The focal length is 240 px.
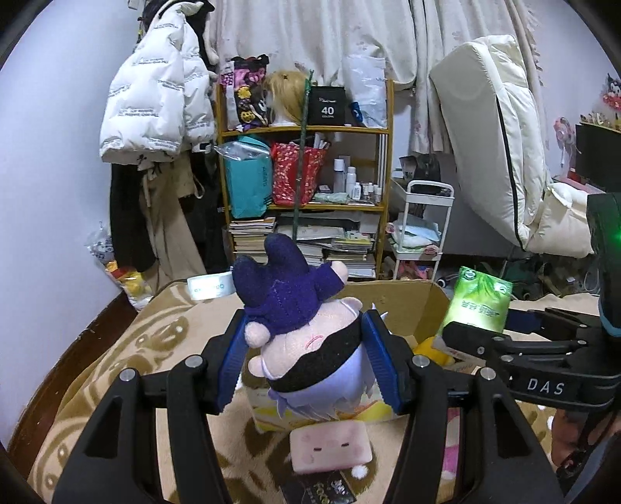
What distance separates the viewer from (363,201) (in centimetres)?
100.2

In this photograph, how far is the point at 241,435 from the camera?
0.21 metres

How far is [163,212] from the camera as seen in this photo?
86.9 cm

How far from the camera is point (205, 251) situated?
1112mm

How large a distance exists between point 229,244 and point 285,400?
1022mm

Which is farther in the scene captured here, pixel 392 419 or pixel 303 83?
pixel 303 83

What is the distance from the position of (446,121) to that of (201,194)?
3.860ft

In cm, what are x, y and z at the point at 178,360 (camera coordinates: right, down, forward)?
(-19.7, 16.5, 30.2)

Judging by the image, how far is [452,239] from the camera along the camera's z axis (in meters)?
1.26

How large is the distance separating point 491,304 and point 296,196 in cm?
80.1

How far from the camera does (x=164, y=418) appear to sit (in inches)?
8.28

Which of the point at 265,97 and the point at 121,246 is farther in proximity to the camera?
the point at 265,97

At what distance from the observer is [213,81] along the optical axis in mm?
739

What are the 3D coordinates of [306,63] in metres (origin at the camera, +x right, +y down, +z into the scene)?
(-0.005, -0.887, 0.860)

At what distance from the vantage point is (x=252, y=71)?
2.318 ft

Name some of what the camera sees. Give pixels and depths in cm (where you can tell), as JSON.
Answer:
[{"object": "folded white mattress", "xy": [505, 155]}, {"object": "cluttered wooden shelf", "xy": [303, 175], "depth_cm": 90.0}, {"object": "open cardboard box", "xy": [408, 306], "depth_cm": 32.0}, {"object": "patterned beige blanket", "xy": [163, 349], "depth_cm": 31.7}, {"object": "pink flat plush", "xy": [330, 446], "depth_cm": 16.7}, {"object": "plush doll", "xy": [303, 322], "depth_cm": 11.2}]

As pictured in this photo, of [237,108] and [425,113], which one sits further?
[425,113]

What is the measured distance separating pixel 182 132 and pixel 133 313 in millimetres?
973
